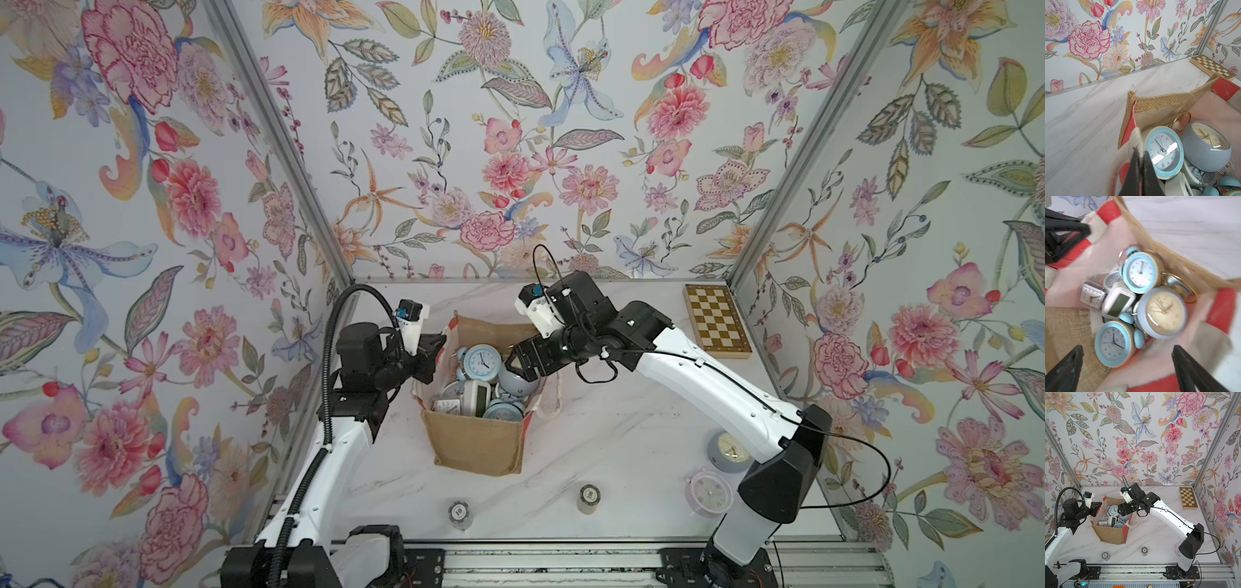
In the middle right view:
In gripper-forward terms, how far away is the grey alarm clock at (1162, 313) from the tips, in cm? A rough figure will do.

9 centimetres.

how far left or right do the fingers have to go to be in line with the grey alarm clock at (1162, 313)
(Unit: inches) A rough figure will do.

2 inches right.

